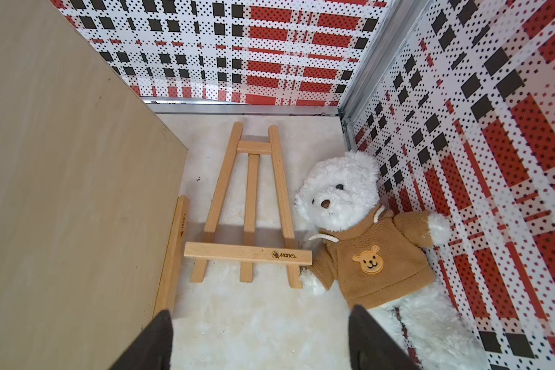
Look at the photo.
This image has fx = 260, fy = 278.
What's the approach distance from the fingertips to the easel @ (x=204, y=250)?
9 inches.
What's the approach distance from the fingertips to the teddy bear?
9 inches.
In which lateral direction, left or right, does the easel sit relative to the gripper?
Left.
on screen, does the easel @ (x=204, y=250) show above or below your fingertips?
Above.
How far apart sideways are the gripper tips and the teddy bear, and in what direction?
Right by 6 inches.
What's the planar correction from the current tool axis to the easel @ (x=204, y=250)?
Left by 3 inches; down by 7 inches.
